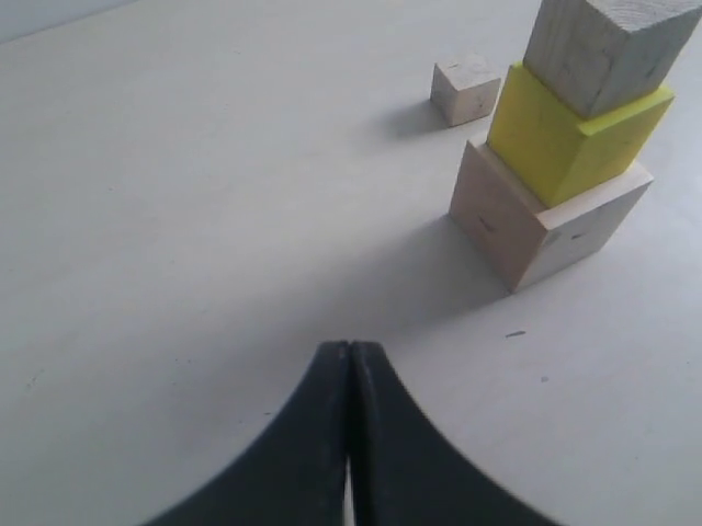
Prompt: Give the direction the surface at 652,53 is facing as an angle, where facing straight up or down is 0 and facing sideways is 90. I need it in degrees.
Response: ~90°.

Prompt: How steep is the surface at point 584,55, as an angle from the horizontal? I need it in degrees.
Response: ~88°.

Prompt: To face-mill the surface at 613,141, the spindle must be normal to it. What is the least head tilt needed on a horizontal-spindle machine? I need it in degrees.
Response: ~1°.

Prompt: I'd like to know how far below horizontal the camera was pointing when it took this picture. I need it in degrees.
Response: ~60°.

